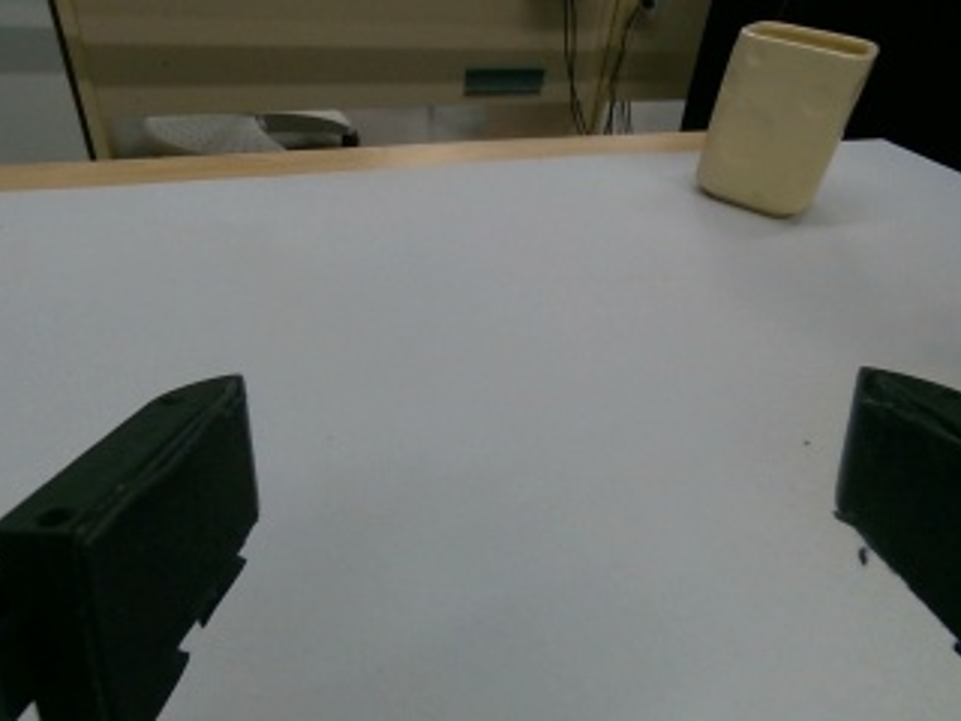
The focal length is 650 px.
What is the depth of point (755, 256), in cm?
40.7
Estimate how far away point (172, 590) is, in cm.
7.0
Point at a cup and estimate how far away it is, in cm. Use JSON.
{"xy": [797, 67], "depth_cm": 40.2}
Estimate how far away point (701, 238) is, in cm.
41.9
